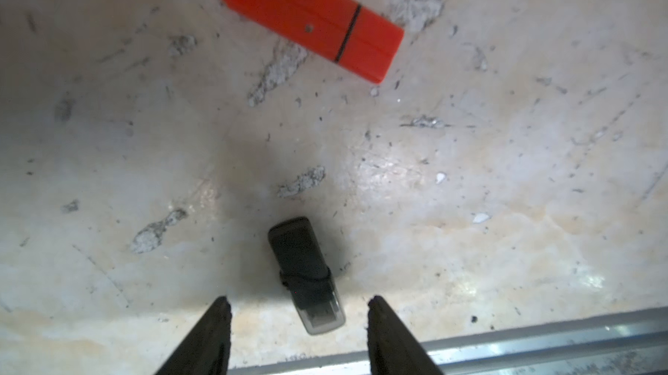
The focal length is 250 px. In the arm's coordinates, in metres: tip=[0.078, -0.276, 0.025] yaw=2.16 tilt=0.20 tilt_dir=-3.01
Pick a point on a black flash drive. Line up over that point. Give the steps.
Black flash drive: at (298, 252)
Where the gripper would land: (303, 286)
Gap right in the image: about -0.002 m
Gap up in the image: about 0.016 m
Image right, in the arm's axes = (cos(yaw), sin(yaw)) = (cos(2.16), sin(2.16)) = (-0.556, 0.831)
Image up, in the arm's axes = (-sin(yaw), cos(yaw)) = (-0.831, -0.556)
Move = gap right * image right + gap up * image up = -0.002 * (-0.556, 0.831) + 0.016 * (-0.831, -0.556) = (-0.012, -0.011) m
Goal = tip + move = (0.078, -0.276) + (-0.012, -0.011) = (0.066, -0.287) m
Distance to move = sqrt((-0.012)^2 + (-0.011)^2) = 0.016 m
Already lined up (within 0.02 m)? 0.016 < 0.02, so yes
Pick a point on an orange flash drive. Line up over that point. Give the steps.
Orange flash drive: at (312, 13)
Where the gripper would land: (303, 286)
Gap right in the image: about 0.003 m
Gap up in the image: about 0.096 m
Image right, in the arm's axes = (cos(yaw), sin(yaw)) = (cos(2.16), sin(2.16)) = (-0.556, 0.831)
Image up, in the arm's axes = (-sin(yaw), cos(yaw)) = (-0.831, -0.556)
Move = gap right * image right + gap up * image up = 0.003 * (-0.556, 0.831) + 0.096 * (-0.831, -0.556) = (-0.081, -0.051) m
Goal = tip + move = (0.078, -0.276) + (-0.081, -0.051) = (-0.003, -0.327) m
Distance to move = sqrt((-0.081)^2 + (-0.051)^2) = 0.096 m
Already lined up (within 0.02 m)? 0.096 >= 0.02, so no
